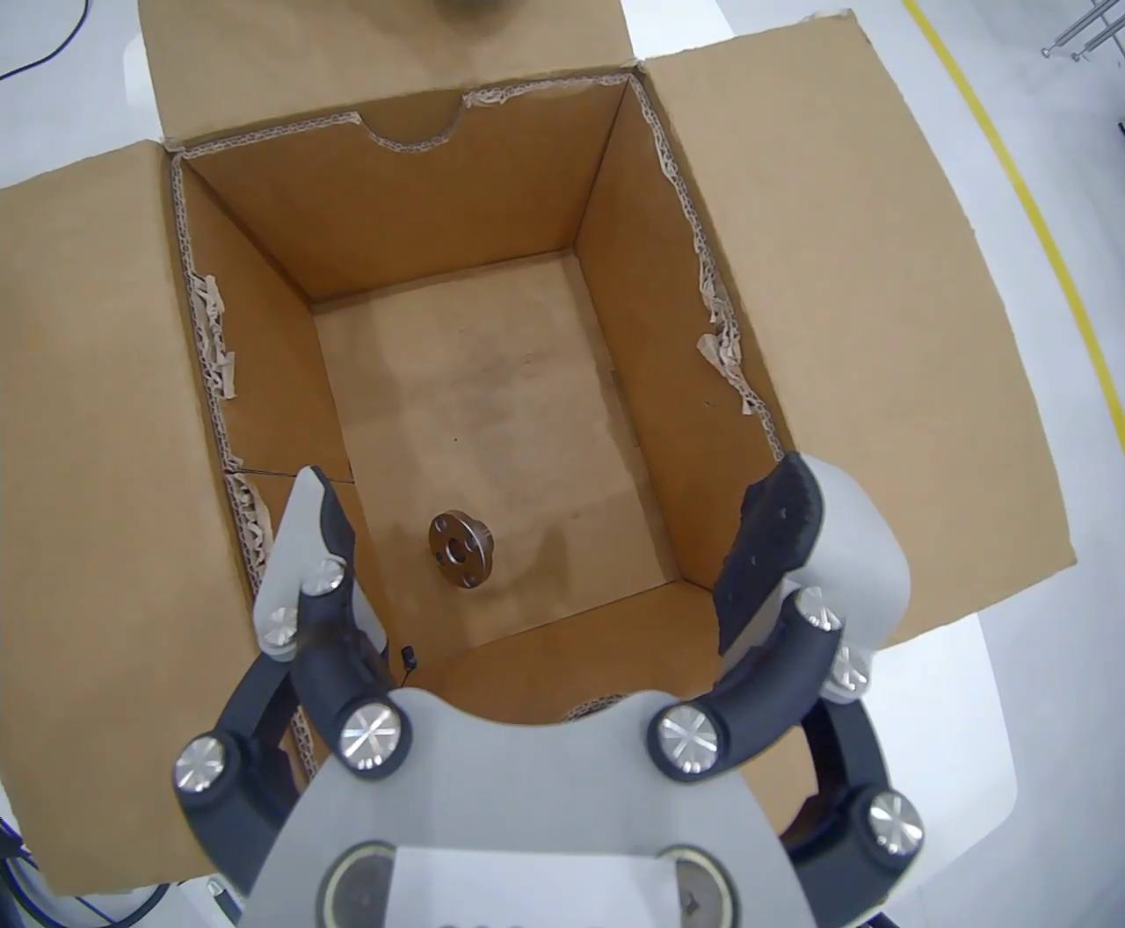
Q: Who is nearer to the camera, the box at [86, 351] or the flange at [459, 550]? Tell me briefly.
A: The box, I think.
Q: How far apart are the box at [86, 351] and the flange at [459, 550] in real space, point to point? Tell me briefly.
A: Approximately 216 millimeters.
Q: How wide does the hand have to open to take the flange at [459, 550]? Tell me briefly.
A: 44 millimeters
